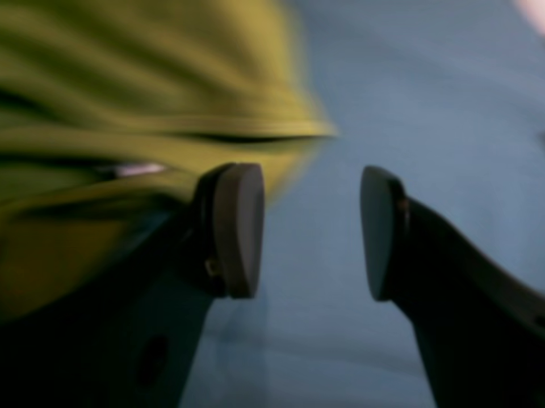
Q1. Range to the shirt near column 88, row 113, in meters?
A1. 0.175 m

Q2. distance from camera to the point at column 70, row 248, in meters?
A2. 0.172 m

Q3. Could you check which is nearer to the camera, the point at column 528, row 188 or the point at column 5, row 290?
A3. The point at column 5, row 290

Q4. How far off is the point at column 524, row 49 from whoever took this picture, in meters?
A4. 0.238 m

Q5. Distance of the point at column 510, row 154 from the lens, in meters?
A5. 0.225 m

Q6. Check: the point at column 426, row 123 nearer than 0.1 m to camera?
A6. No

